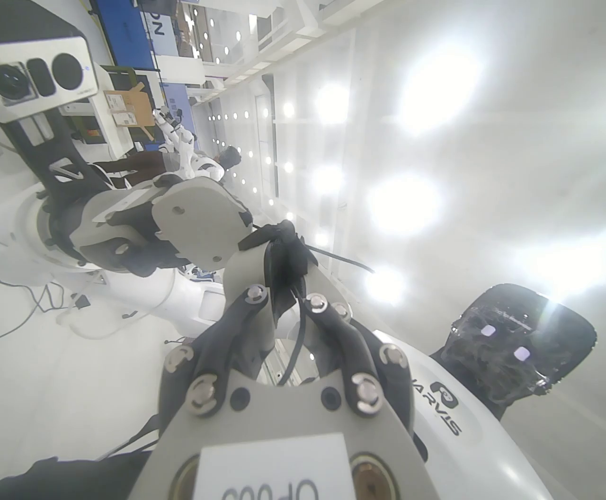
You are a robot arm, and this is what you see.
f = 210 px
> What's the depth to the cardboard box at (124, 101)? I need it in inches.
62.5 inches
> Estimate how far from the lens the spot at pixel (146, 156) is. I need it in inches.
91.5 inches
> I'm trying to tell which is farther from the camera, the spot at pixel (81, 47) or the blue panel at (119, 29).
the blue panel at (119, 29)
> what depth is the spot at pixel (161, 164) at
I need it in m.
2.330 meters
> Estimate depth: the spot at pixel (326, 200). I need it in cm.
472.0 centimeters
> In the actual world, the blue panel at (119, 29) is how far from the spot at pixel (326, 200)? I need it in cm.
515.7 centimeters
